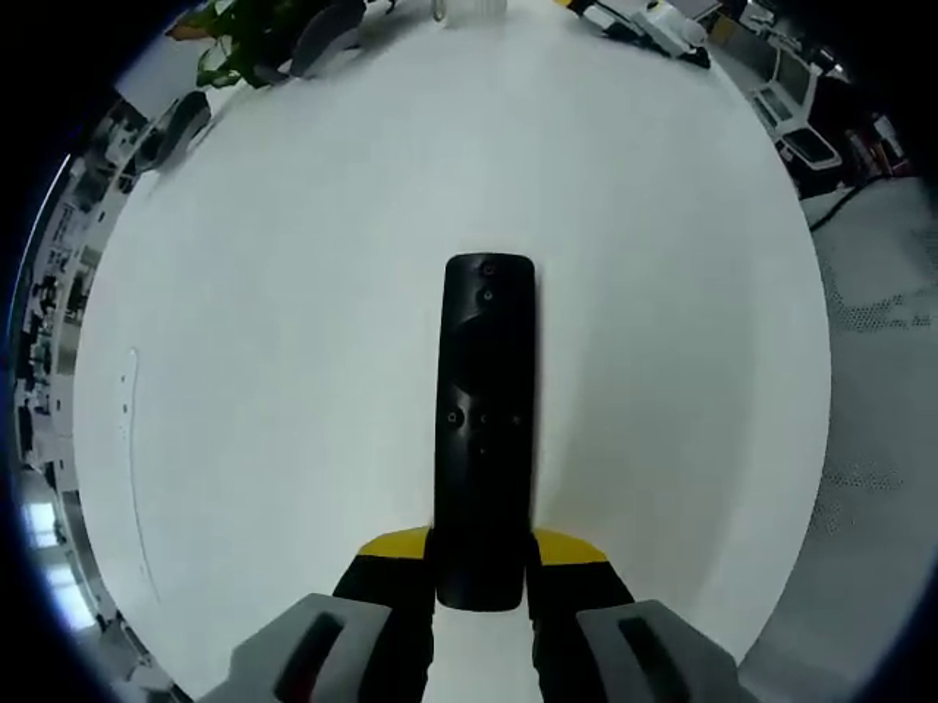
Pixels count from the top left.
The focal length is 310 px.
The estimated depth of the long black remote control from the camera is 10.1 cm.
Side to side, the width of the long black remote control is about 3.5 cm.
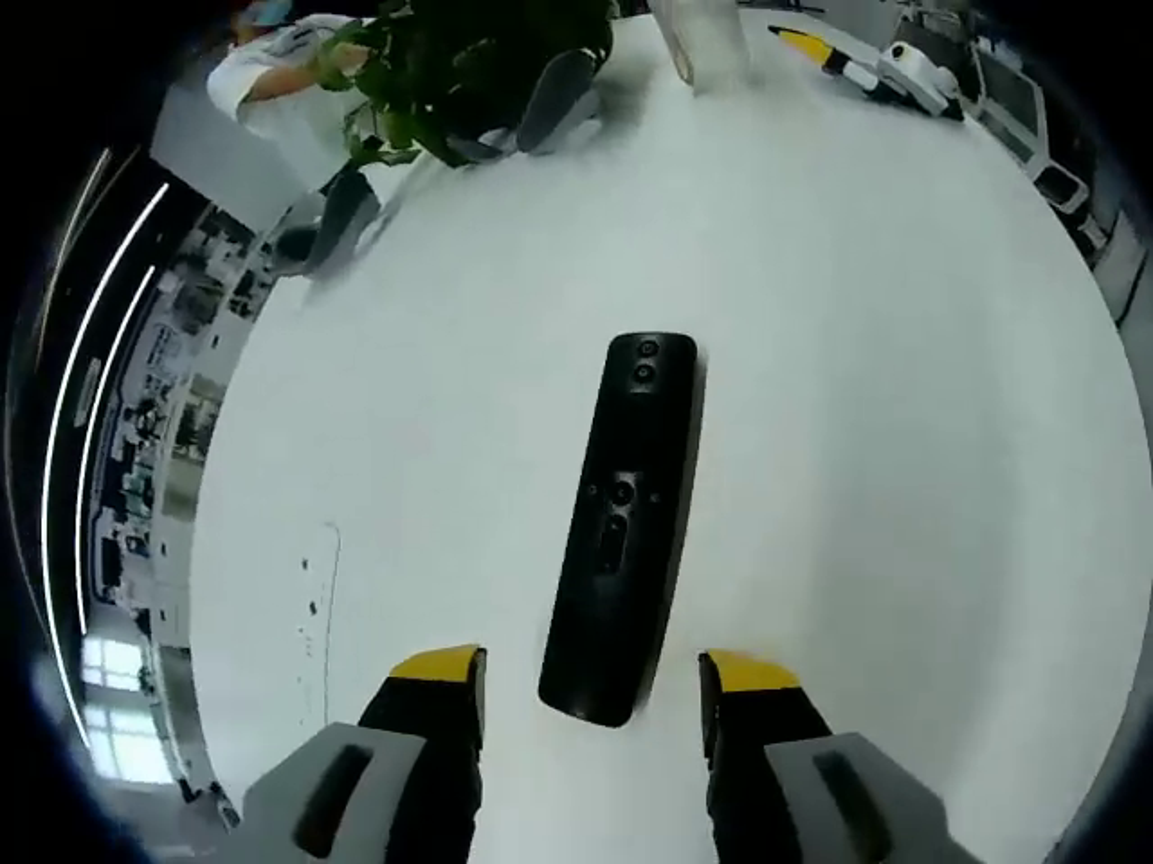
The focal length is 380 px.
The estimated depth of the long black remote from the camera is 12.5 cm.
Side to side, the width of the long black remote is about 3.7 cm.
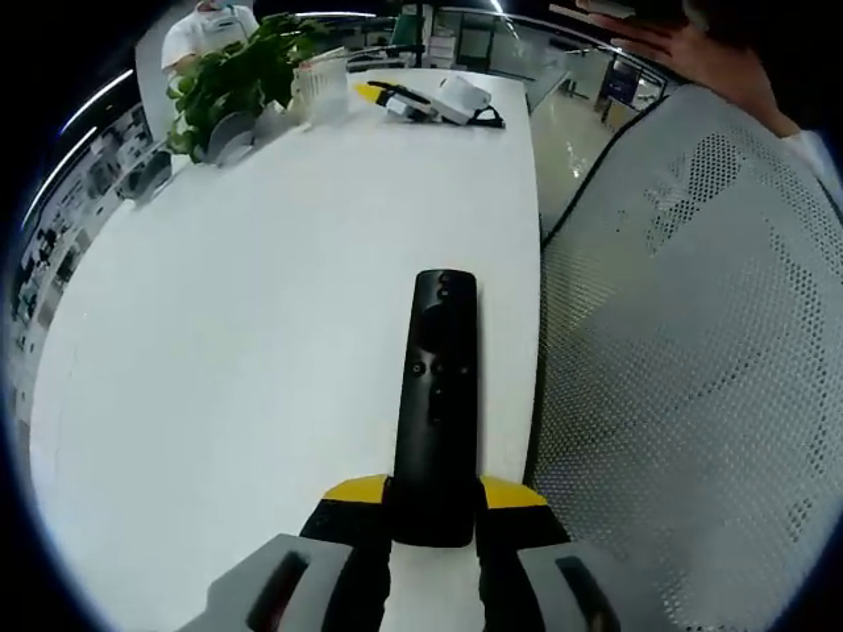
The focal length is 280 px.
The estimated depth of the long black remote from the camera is 9.8 cm.
